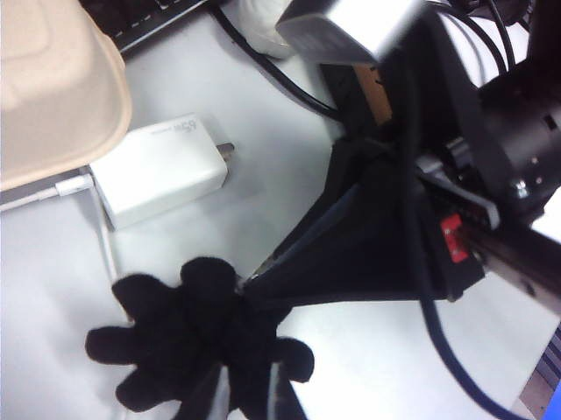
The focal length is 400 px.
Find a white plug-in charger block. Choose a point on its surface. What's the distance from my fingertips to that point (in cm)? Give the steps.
Where the fingertips would meet: at (249, 370), depth ≈ 9.5 cm
White plug-in charger block: at (166, 164), depth ≈ 21.8 cm
Ahead = object depth − fingertip depth = 21.8 − 9.5 = 12.3 cm
Right of the fingertips ≈ -5.7 cm
Down from the fingertips ≈ -6.4 cm
Total distance = √(ahead² + right² + down²) = √(12.3² + (-5.7)² + (-6.4)²) = 15.0 cm
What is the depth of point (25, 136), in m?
0.17
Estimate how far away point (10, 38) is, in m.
0.16
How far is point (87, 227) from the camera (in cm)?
22.2
